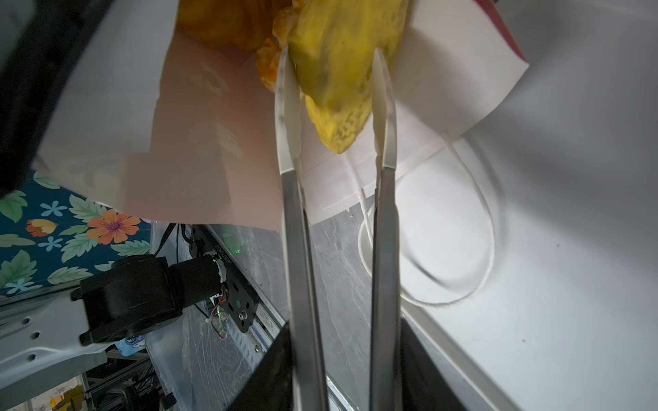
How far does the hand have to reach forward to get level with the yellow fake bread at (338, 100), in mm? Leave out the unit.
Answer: 78
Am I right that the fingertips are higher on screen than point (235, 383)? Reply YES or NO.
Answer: YES
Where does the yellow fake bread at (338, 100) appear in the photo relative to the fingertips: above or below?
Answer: above
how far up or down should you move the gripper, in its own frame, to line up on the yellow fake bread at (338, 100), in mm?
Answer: 75 up
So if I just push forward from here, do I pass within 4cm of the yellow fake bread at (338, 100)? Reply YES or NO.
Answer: NO
